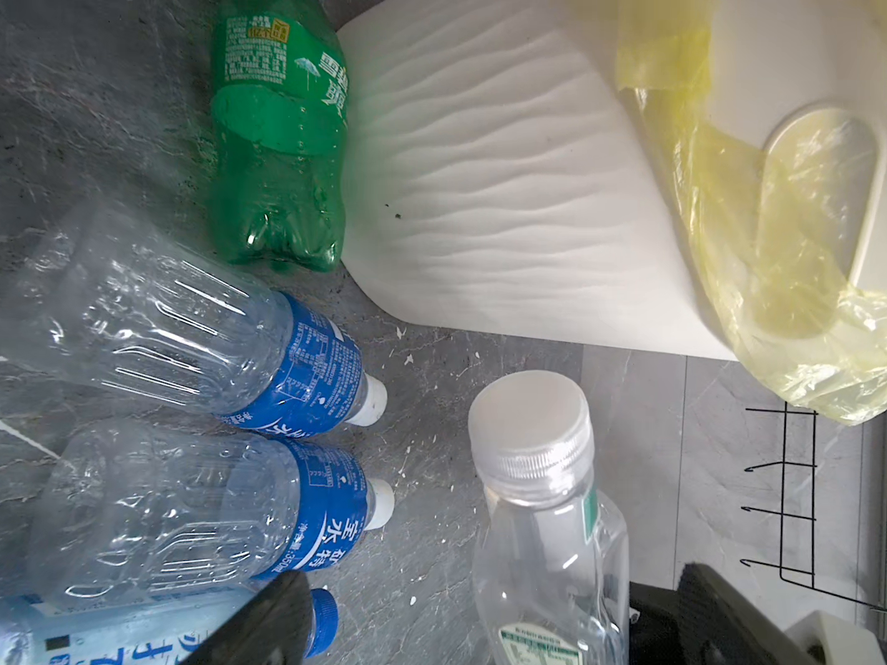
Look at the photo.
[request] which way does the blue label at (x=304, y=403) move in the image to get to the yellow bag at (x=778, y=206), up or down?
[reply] up
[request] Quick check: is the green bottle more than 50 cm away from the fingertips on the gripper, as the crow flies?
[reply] no
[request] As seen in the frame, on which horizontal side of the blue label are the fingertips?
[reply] right
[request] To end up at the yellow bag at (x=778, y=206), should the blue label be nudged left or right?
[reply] right
